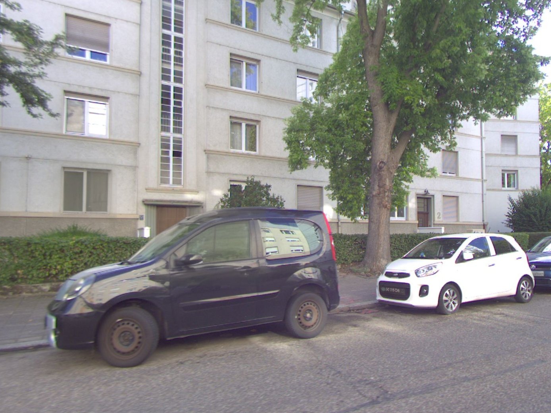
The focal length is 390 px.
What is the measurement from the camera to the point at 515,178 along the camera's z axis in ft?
110

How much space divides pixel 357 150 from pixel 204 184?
26.3 ft

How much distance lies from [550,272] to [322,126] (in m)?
7.29

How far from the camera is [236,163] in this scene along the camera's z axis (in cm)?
1923

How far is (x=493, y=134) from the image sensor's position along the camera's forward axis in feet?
110

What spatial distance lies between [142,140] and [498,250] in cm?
1472

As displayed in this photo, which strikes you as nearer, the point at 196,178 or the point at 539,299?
the point at 539,299

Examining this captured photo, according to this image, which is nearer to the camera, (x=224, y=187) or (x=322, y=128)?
(x=322, y=128)

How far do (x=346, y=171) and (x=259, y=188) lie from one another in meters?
3.66

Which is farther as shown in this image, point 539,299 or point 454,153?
point 454,153

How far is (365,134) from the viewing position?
47.0ft

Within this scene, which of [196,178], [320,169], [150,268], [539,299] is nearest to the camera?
[150,268]

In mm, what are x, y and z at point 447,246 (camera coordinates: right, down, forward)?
(3297, 736, 7224)

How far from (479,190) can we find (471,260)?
2289 centimetres

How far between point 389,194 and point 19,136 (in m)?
14.0

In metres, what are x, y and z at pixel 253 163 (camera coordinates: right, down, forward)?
(-1.04, -2.02, 19.62)

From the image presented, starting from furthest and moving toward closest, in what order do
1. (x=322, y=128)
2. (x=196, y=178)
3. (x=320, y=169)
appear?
1. (x=320, y=169)
2. (x=196, y=178)
3. (x=322, y=128)

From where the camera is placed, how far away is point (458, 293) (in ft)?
23.1

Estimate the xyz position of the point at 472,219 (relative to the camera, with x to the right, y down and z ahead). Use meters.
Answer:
(13.98, 0.89, 26.69)

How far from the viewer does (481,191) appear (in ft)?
89.9

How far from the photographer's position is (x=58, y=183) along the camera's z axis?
16.1m

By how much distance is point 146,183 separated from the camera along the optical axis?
17570 mm

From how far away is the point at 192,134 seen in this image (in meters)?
18.6
